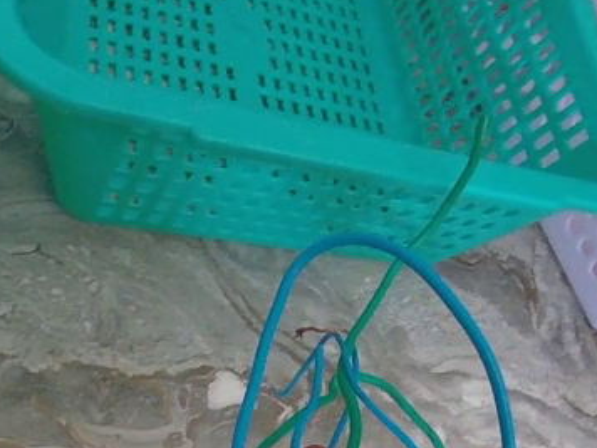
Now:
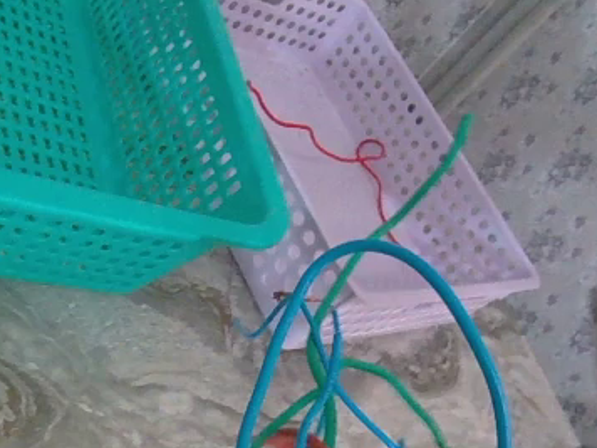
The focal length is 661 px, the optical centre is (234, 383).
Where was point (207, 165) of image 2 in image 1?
[537, 112]
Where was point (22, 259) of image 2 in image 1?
[328, 230]
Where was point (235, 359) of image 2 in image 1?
[543, 342]
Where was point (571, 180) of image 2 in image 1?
out of view
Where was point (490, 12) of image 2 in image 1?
out of view
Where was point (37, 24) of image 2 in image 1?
out of view
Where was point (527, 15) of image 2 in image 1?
out of view
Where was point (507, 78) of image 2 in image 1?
out of view
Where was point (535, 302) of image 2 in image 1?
out of view
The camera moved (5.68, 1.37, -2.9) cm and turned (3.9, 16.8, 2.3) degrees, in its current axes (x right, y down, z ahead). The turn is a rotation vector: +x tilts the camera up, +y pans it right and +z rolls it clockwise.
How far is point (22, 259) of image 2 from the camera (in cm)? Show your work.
In image 1: (328, 230)
Lens distortion: small
With the camera's turn undone = (328, 230) rotated by (-3.9, -16.8, -2.3) degrees = (128, 277)
Parallax in x = 128 - 22 = 106 px
Pixels from centre = 128 - 234 = -106 px
Depth = (focal length × move right - pixels from centre × move ahead) / parallax = (661 × 5.68 - (-106) × (-2.9)) / 106 = (3754.48 - 307.4) / 106 = 3447.08 / 106 = 32.5 cm
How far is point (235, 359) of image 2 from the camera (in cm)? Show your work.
In image 1: (543, 342)
Lens distortion: small
With the camera's turn undone = (543, 342) rotated by (-3.9, -16.8, -2.3) degrees = (329, 381)
Parallax in x = 329 - 235 = 94 px
Pixels from centre = 329 - 234 = 95 px
Depth = (focal length × move right - pixels from centre × move ahead) / parallax = (661 × 5.68 - 95 × (-2.9)) / 94 = (3754.48 - (-275.5)) / 94 = 4029.98 / 94 = 42.9 cm
